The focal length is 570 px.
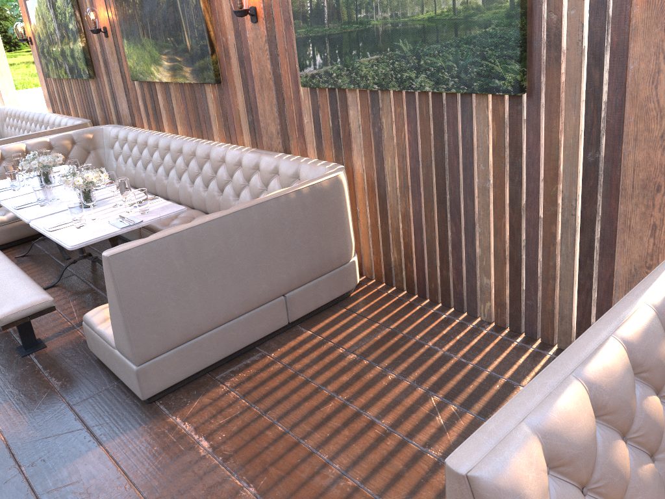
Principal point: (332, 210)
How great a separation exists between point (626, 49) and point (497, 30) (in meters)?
0.58

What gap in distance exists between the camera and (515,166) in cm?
293

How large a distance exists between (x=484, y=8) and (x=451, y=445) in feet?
6.55

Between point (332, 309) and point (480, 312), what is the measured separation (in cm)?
93

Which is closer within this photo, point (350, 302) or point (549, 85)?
point (549, 85)

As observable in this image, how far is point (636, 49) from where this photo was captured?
7.69 feet

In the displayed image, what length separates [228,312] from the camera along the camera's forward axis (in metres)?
3.18

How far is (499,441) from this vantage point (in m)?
1.32

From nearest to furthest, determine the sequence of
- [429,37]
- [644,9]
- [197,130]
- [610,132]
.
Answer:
[644,9] < [610,132] < [429,37] < [197,130]

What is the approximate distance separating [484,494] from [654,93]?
1.84 m

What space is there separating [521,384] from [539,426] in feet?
5.08

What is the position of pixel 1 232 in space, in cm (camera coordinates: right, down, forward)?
(-312, 20, 541)

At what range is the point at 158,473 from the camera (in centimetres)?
251

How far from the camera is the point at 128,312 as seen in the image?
2.79 m

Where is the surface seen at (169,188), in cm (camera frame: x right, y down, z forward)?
(-151, -21, 533)

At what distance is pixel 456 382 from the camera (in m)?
2.89

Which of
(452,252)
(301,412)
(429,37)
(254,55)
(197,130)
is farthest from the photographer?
(197,130)

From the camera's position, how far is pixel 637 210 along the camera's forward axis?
8.31 feet

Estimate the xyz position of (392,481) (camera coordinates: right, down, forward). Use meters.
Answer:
(0.24, 1.10, 2.34)

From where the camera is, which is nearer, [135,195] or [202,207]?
[135,195]

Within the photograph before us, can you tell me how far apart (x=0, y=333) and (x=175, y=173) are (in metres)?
2.00

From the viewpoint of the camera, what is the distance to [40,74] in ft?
27.1

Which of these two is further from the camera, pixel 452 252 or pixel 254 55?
pixel 254 55
